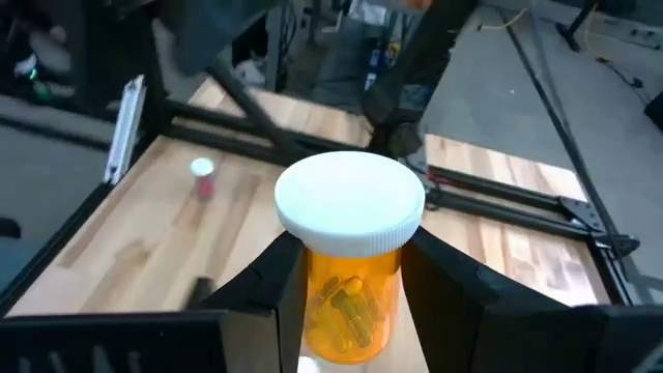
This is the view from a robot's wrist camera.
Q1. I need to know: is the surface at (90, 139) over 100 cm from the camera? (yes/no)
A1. Yes

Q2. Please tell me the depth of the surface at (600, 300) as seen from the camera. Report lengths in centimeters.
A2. Approximately 47.7 cm

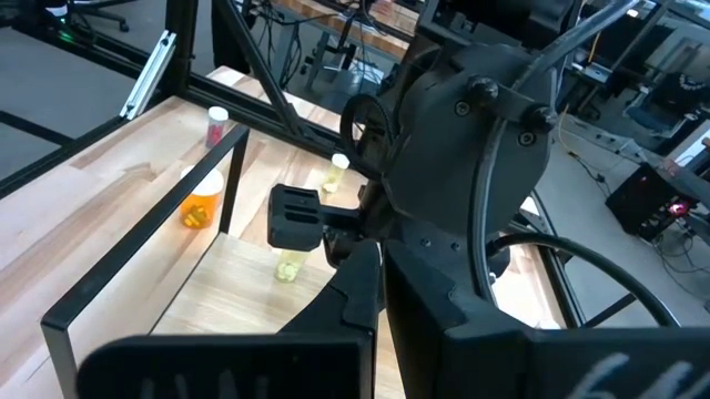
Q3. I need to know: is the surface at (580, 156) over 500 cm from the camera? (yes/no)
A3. No

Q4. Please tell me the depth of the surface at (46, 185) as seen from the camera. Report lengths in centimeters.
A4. Approximately 40.3 cm

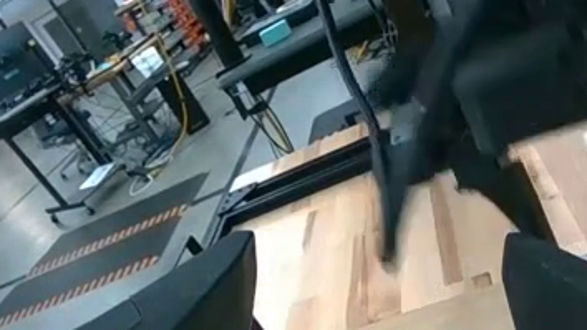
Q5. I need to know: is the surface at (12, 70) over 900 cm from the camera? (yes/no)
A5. No

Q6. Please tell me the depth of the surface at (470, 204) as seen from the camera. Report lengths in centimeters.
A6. Approximately 57.5 cm

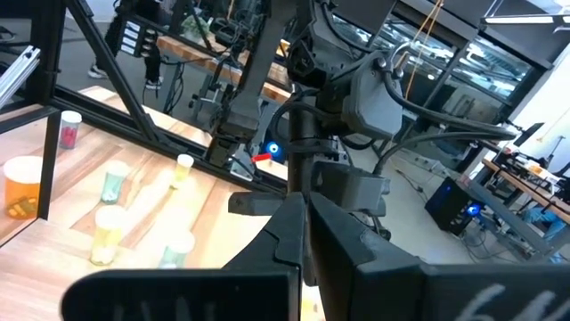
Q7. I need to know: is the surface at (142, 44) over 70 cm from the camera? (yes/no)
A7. Yes

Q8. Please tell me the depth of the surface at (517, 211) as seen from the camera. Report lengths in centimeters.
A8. Approximately 310.6 cm

